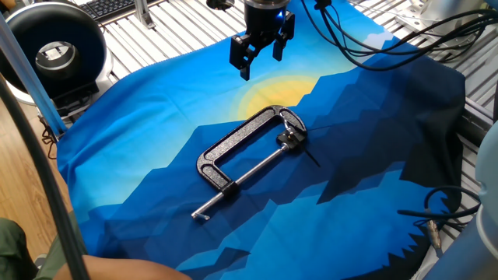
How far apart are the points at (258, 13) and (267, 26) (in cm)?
2.7
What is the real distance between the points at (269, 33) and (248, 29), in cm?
4.6
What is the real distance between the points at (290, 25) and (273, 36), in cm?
4.5
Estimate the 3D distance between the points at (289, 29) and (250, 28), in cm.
10.4
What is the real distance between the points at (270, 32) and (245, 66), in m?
0.08
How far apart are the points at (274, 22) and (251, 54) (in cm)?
7.6
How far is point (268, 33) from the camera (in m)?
0.67
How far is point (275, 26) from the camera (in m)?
0.63
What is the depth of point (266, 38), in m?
0.66
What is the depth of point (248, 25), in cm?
64.2
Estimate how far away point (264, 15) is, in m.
0.61
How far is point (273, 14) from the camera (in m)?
0.61
